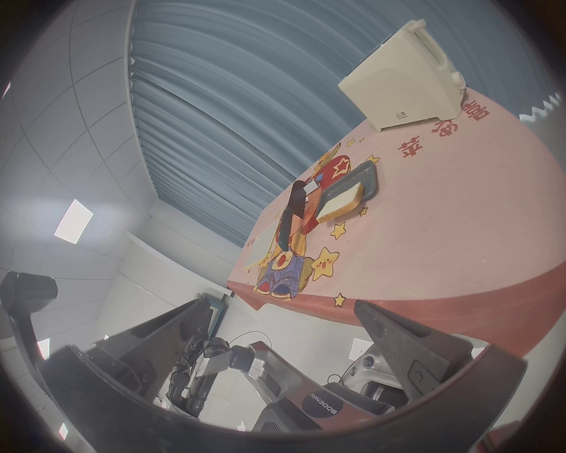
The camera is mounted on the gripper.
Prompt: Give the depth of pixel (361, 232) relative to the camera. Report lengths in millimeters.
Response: about 229 mm

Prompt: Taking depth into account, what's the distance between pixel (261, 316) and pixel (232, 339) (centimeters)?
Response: about 100.9 cm

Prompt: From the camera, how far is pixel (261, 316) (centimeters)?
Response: about 192.8 cm

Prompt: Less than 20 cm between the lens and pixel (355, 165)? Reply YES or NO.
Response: NO

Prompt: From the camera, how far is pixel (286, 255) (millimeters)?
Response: about 409 mm

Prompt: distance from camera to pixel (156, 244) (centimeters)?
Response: about 313.8 cm

